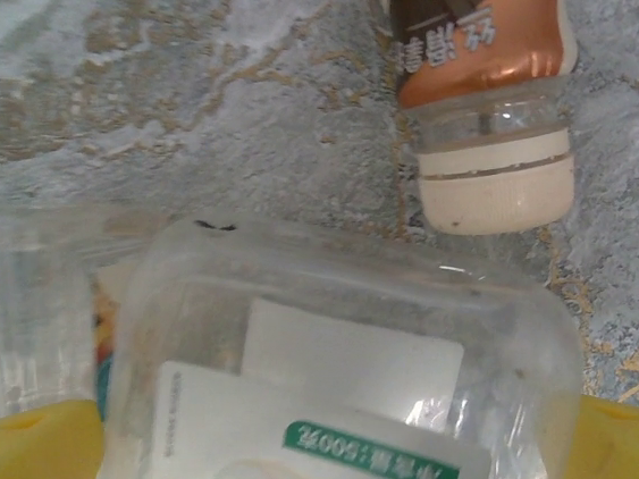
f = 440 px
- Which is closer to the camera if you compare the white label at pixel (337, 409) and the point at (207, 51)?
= white label at pixel (337, 409)
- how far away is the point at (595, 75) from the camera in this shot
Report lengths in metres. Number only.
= 0.110
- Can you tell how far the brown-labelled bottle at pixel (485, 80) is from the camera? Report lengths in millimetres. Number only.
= 84
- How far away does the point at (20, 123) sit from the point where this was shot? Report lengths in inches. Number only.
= 5.7
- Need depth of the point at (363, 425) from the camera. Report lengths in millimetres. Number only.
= 78
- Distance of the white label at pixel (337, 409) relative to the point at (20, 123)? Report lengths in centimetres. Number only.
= 13.9
